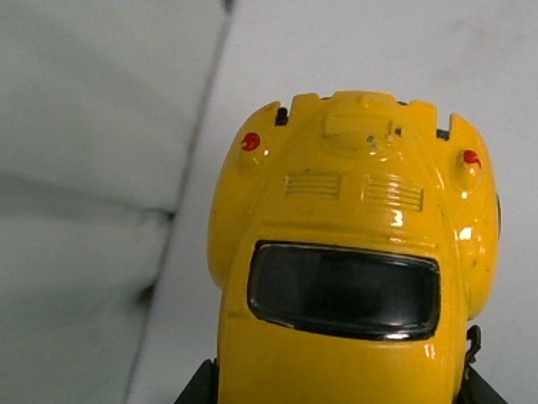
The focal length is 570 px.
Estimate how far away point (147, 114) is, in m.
0.292
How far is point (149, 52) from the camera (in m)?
0.272
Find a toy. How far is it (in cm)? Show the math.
Position in the image: (354, 233)
Edge pixels: (222, 305), (464, 353)
Apparent span = √((464 - 222)² + (353 - 305)²) = 247 px
Real span ≈ 3.6 cm
Distance = focal length · real span / apparent span = 570 · 3.6 / 247 = 8.3 cm
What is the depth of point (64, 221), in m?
0.242
